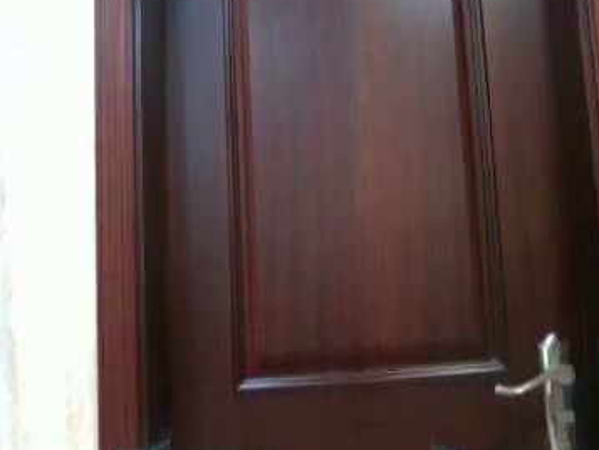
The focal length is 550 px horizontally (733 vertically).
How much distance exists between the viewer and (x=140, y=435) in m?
0.79

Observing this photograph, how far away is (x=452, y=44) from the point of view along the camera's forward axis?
0.96 metres

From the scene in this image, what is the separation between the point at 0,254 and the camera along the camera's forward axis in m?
0.86

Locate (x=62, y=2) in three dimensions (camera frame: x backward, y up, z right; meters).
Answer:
(-0.930, 0.284, -0.405)

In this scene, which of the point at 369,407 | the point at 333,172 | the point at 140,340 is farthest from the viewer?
the point at 333,172

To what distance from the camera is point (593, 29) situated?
833mm

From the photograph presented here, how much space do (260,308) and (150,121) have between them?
298 mm

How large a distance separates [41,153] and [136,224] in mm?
201

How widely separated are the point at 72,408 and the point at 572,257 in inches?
31.58

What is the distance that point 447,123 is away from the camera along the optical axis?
936 mm

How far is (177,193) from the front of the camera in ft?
3.15

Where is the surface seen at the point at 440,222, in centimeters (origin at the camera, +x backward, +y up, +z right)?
(-91.1, 0.2, 23.2)

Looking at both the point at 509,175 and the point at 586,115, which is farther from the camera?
the point at 509,175

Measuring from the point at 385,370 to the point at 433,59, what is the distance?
405 mm

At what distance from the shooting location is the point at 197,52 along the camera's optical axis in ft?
3.29

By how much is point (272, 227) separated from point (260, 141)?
0.12 m

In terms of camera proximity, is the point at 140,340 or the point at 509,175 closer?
the point at 140,340

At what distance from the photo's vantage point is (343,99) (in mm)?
961

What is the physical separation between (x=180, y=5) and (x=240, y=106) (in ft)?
0.63

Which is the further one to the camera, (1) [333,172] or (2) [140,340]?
(1) [333,172]

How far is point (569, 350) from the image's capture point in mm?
854

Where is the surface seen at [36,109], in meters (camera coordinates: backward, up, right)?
(-0.902, 0.144, -0.443)

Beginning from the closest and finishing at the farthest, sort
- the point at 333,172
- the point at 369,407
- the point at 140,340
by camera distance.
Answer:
the point at 140,340
the point at 369,407
the point at 333,172
